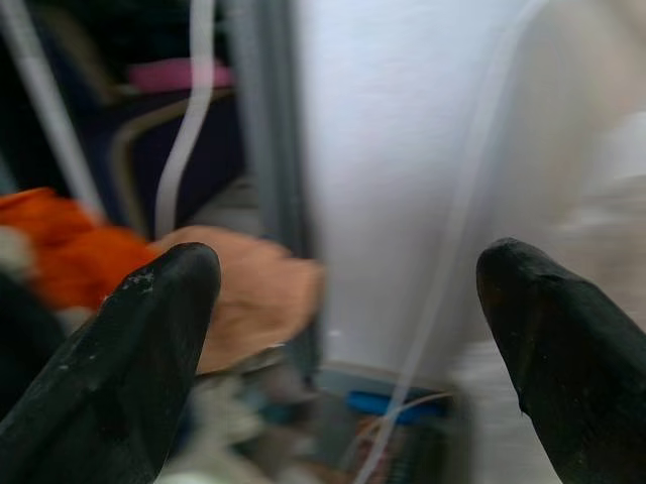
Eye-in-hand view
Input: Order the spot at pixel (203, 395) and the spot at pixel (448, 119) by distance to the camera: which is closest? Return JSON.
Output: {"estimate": "spot at pixel (203, 395)"}
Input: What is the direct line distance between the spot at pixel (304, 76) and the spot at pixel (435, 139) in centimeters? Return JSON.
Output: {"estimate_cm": 22.9}
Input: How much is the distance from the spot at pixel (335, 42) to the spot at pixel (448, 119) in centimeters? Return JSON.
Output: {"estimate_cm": 20.3}
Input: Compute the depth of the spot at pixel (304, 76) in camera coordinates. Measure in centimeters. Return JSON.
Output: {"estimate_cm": 64.9}
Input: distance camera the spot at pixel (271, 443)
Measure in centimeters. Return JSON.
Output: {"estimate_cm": 27.3}
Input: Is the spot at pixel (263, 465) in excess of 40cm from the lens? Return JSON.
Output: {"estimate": false}
